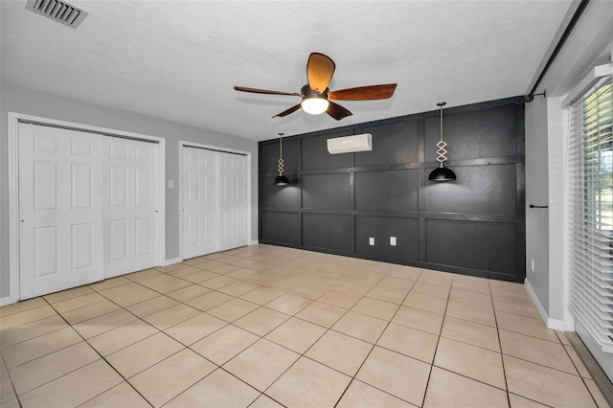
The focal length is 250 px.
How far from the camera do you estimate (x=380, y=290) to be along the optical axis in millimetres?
3240

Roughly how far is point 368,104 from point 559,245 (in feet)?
8.82

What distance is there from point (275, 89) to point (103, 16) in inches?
65.1

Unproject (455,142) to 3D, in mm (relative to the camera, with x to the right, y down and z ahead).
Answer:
(2257, -936, 3797)

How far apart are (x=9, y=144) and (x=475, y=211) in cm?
604

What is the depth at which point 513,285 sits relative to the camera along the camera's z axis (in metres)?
3.34

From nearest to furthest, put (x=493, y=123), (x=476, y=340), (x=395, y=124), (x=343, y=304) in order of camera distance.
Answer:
(x=476, y=340)
(x=343, y=304)
(x=493, y=123)
(x=395, y=124)

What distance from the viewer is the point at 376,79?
283cm

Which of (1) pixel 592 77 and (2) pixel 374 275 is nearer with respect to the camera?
(1) pixel 592 77

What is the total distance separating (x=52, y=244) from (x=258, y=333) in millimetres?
3102

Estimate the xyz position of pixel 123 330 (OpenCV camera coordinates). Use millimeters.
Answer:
(-1710, 1183, 2336)

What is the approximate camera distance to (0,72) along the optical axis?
2.63 m

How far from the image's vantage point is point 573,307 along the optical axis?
7.03 ft

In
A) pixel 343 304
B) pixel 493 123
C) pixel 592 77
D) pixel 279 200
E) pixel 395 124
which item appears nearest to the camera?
pixel 592 77

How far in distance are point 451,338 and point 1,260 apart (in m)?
4.86

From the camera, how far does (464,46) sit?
2.24 metres

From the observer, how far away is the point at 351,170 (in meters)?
4.81

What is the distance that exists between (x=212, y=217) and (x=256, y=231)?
51.3 inches

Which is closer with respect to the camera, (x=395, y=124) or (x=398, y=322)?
(x=398, y=322)

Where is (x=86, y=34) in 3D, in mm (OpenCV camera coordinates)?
(-1807, -1398, 2061)

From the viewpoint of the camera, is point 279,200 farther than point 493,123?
Yes

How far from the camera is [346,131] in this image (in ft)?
15.9

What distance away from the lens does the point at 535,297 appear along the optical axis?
2.79m
